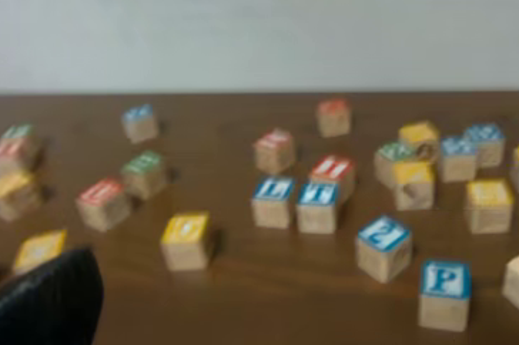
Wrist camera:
<question>Trading the positions of the red-faced cube at (332, 171) and the yellow-faced cube at (488, 206), which of them, the red-faced cube at (332, 171) or the yellow-faced cube at (488, 206), moves to the left?</question>
<answer>the yellow-faced cube</answer>
<question>If a tool sweeps the yellow-faced cube at (488, 206) rightward in the camera image, does the yellow-faced cube at (488, 206) get closer to the red-faced cube at (332, 171)?</question>
<answer>no</answer>
